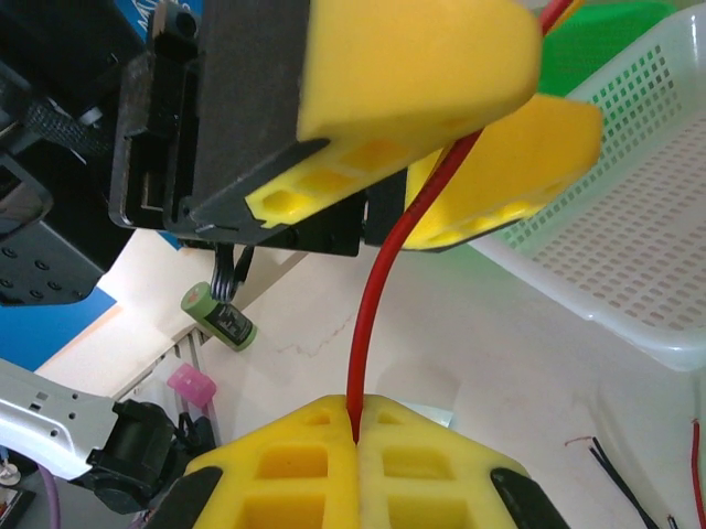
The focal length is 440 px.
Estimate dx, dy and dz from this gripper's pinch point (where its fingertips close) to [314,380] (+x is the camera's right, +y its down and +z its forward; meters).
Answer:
(-0.044, 0.106, 0.427)

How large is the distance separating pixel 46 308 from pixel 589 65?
33.88 inches

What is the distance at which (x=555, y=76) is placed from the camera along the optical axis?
65.9 centimetres

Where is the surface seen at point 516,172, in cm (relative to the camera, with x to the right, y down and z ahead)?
(4.4, -2.5, 11.5)

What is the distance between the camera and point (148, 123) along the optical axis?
10.2 cm

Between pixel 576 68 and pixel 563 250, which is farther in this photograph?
pixel 576 68

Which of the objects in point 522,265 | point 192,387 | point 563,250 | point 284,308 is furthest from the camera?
point 284,308

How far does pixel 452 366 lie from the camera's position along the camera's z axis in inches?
16.97

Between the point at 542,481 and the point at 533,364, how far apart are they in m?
0.10

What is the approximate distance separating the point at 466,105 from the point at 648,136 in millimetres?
522

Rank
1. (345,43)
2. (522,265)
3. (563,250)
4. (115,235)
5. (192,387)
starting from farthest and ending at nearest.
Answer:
(192,387) > (563,250) > (522,265) > (115,235) > (345,43)

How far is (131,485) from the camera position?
39.8cm

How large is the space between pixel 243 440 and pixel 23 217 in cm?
16.2

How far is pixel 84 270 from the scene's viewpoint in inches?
7.58

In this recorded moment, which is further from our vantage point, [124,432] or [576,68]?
[576,68]

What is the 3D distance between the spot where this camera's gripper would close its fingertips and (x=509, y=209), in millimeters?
71

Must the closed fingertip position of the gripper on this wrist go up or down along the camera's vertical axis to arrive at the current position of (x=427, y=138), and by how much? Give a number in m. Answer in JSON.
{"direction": "up", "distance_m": 0.055}

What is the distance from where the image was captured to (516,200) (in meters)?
0.12

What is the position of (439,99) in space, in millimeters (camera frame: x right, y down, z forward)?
(13, -25, 65)

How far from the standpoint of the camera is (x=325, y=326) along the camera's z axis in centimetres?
57.6

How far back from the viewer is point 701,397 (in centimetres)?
30.4

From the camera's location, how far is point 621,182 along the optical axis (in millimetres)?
463

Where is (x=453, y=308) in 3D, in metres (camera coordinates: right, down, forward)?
(0.114, 0.048, 0.480)

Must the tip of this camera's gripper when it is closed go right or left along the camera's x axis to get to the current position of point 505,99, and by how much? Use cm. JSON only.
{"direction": "right", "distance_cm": 2.2}

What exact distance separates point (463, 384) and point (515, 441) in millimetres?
73

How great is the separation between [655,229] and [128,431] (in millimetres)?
534
